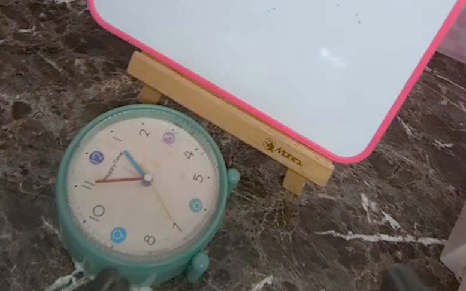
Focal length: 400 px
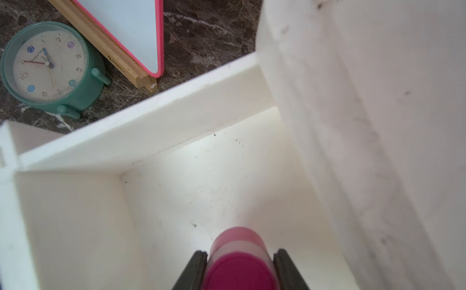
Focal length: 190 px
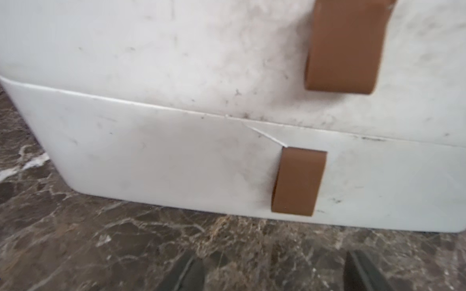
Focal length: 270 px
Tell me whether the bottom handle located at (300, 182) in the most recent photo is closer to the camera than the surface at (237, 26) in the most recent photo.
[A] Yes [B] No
[B]
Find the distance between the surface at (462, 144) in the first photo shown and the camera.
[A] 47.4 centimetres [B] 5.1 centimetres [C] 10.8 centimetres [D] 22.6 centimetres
[A]
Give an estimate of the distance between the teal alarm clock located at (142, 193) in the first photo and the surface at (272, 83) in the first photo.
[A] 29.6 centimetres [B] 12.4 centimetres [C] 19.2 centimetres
[B]
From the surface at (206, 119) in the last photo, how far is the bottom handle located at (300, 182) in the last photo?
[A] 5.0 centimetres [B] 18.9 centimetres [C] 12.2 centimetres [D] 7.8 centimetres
[A]
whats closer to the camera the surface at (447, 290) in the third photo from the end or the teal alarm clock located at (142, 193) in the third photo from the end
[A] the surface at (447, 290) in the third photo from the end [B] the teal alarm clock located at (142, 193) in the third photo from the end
[B]
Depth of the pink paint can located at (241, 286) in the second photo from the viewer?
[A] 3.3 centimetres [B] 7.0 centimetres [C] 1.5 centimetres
[B]
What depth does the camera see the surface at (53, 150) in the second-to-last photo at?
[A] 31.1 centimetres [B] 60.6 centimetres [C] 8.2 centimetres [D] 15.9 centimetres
[C]
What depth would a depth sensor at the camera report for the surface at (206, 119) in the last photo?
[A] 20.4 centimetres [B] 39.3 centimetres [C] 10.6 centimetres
[C]
